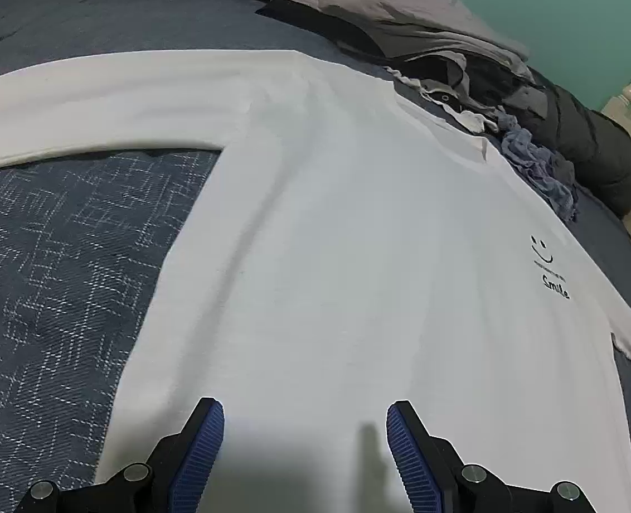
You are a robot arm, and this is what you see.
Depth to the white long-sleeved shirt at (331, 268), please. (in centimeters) Somewhere near 17.7 centimeters.
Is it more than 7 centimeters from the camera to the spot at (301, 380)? yes
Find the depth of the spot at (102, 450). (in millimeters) Roughly 87 millimeters.
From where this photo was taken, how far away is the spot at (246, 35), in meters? It's 0.391 meters away.
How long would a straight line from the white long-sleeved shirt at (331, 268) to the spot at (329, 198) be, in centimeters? That's roughly 5.3 centimeters.
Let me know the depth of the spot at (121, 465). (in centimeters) 8.7 centimeters or so.
